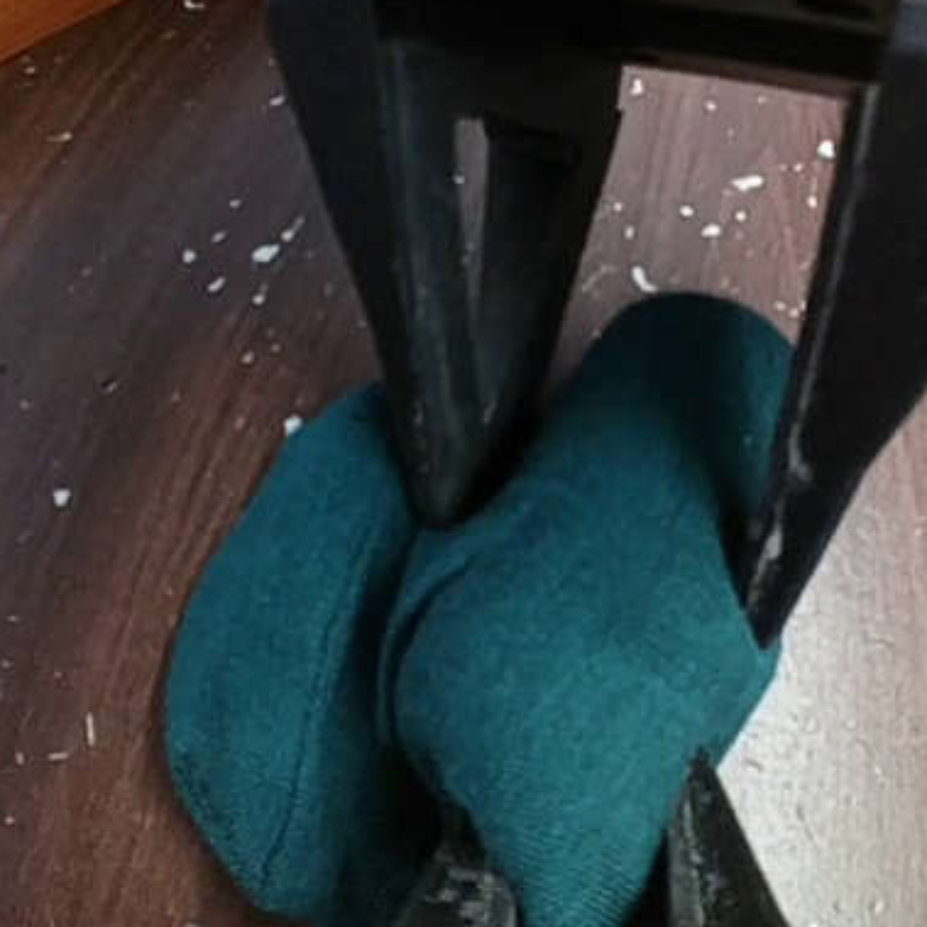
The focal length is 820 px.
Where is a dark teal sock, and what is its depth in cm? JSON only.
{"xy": [571, 644], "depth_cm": 8.3}
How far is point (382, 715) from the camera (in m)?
0.095
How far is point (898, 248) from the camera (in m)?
0.067
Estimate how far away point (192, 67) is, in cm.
18.0
